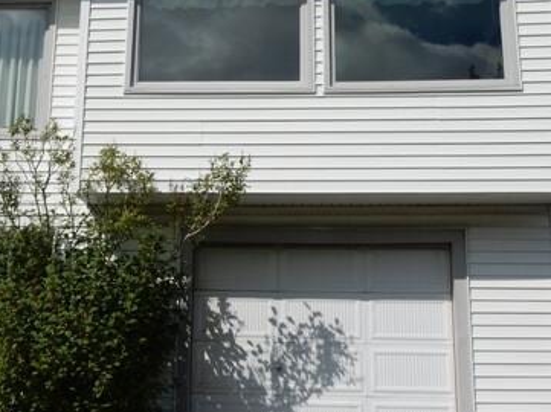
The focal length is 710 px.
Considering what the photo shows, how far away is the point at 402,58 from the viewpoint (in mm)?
7699

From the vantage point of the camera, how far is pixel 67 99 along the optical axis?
323 inches

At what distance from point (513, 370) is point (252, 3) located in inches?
189

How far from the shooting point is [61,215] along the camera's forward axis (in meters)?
7.71

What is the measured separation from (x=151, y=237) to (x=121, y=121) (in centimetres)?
141

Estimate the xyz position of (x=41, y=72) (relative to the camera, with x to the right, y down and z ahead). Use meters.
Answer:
(-2.78, -1.59, 8.27)

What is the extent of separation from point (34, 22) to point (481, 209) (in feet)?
18.7

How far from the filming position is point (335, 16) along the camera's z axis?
25.5 feet

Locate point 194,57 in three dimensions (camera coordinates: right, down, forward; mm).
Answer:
(-894, -1642, 7744)

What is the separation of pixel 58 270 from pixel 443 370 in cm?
418

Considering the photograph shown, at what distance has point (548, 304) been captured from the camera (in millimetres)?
7651

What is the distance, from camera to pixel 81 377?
20.3 ft

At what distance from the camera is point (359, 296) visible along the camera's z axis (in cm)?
795

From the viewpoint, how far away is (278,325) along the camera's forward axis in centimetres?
789

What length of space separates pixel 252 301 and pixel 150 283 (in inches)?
63.4

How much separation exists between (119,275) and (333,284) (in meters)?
2.55

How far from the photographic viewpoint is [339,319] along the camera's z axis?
7.89 meters

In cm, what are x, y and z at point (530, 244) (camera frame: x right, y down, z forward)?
(273, 41, 779)
